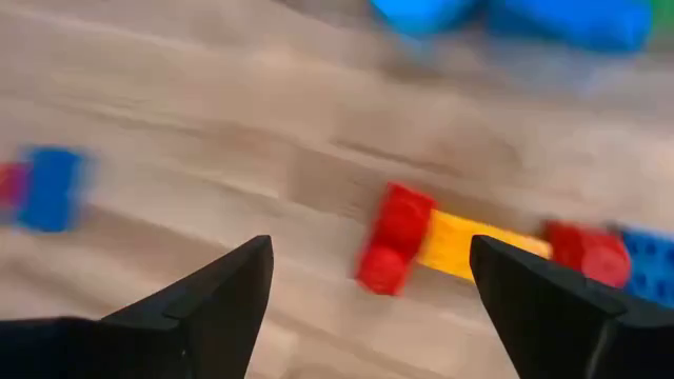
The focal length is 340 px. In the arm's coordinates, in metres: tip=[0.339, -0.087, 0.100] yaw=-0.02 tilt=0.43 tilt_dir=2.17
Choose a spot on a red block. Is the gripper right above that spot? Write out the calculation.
Red block: at (401, 225)
Spot straight below the gripper: (402, 222)
Error right in the picture ≈ 0.000 m
Error up in the picture ≈ -0.003 m
Picture right, in the arm's axes = (cos(yaw), sin(yaw)) = (cos(-0.02), sin(-0.02)) = (1.000, -0.020)
Picture up, in the arm's axes = (-sin(yaw), cos(yaw)) = (0.020, 1.000)
Move = error right × picture right + error up × picture up = 0.000 × (1.000, -0.020) + (-0.003) × (0.020, 1.000) = (0.000, -0.003) m
Goal = tip + move = (0.339, -0.087) + (0.000, -0.003) = (0.339, -0.090) m
Distance to move = √(0.000² + (-0.003)²) = 0.003 m
Lined up (within 0.02 m)? 0.003 < 0.02, so yes
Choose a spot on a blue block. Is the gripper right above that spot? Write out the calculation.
Blue block: at (50, 204)
Spot straight below the gripper: (402, 222)
Error right in the picture ≈ -0.282 m
Error up in the picture ≈ 0.003 m
Picture right, in the arm's axes = (cos(yaw), sin(yaw)) = (cos(-0.02), sin(-0.02)) = (1.000, -0.020)
Picture up, in the arm's axes = (-sin(yaw), cos(yaw)) = (0.020, 1.000)
Move = error right × picture right + error up × picture up = -0.282 × (1.000, -0.020) + 0.003 × (0.020, 1.000) = (-0.282, 0.009) m
Goal = tip + move = (0.339, -0.087) + (-0.282, 0.009) = (0.057, -0.078) m
Distance to move = √((-0.282)² + 0.009²) = 0.282 m
Lined up (within 0.02 m)? 0.282 ≥ 0.02, so no
